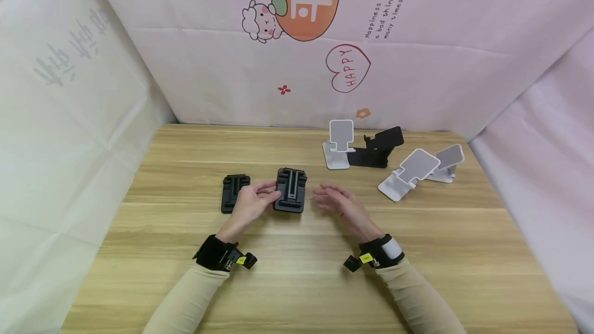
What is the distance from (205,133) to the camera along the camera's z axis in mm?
713

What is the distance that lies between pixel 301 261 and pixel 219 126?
53.3 cm

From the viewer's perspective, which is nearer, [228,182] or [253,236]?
[253,236]

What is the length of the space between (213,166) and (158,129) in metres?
0.265

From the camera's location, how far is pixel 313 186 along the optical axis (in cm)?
60.1

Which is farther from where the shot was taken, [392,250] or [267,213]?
[267,213]

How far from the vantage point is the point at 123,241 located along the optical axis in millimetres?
503

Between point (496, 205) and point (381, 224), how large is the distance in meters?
0.331

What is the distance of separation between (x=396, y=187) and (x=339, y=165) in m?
0.169

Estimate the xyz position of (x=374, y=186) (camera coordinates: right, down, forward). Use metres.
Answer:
(0.232, 0.062, 0.615)

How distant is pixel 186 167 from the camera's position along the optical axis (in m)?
0.623

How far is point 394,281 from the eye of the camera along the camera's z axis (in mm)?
405

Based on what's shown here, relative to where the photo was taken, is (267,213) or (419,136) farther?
(419,136)

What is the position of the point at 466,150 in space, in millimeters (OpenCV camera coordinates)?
(575, -58, 723)

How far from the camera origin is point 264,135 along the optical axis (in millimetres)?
715

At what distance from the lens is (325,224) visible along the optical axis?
1.791ft

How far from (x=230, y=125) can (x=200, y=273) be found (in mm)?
528

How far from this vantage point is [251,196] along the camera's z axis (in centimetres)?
44.9

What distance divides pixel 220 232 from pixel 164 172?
1.070ft

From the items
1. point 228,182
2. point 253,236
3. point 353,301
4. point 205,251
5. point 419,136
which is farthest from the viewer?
point 419,136

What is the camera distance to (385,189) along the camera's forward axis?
0.606 meters

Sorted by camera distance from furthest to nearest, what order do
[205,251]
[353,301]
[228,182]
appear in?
1. [228,182]
2. [353,301]
3. [205,251]

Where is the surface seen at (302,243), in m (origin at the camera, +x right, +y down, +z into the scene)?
(0.026, 0.199, 0.513)
